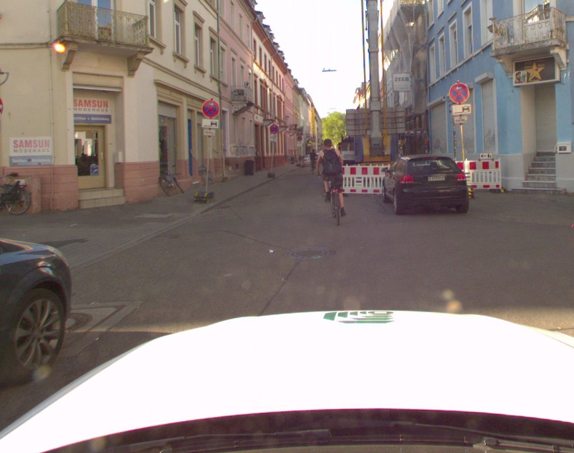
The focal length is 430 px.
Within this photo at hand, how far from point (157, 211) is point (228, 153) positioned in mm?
13209

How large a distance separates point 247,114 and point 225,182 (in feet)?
32.1

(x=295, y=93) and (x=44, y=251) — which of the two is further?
(x=295, y=93)

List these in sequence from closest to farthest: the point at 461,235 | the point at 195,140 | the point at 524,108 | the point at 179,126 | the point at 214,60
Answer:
the point at 461,235 → the point at 524,108 → the point at 179,126 → the point at 195,140 → the point at 214,60

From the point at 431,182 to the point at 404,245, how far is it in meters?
3.43

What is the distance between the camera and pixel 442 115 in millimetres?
20949

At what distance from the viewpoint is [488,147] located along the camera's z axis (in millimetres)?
14483

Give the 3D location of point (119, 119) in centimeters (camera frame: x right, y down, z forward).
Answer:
(-524, -343, 1421)

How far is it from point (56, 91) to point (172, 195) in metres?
4.99

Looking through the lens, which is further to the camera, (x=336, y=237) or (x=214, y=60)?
(x=214, y=60)

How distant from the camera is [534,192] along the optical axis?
12009 millimetres

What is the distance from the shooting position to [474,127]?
1589cm

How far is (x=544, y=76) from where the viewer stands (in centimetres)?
1135

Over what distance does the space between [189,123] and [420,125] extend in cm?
1538

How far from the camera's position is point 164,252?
25.2 ft

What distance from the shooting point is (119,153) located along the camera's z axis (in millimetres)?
14264

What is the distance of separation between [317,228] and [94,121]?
9.20 metres

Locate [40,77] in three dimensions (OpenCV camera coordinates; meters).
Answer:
(-6.82, -4.20, 12.68)

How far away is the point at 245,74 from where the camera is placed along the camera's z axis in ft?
98.3

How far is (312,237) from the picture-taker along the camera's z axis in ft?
26.0

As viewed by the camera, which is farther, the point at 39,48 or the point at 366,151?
the point at 366,151

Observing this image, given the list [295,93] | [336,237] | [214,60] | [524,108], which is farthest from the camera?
[295,93]

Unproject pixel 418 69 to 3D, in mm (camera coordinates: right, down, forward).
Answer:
(8841, -10332, 26663)
